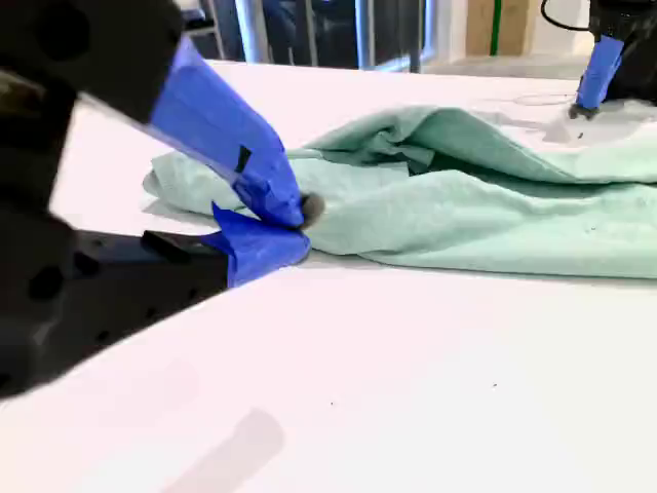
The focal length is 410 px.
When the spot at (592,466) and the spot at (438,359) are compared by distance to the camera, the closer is the spot at (592,466).
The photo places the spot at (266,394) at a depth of 11.6 centimeters.
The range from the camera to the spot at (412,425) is 10.6 centimeters.
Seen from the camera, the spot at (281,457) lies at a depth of 10.1 centimeters.
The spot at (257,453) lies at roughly 10.2 centimeters from the camera.
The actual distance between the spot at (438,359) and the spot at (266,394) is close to 5.3 centimeters.
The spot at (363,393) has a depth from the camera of 11.5 centimeters.
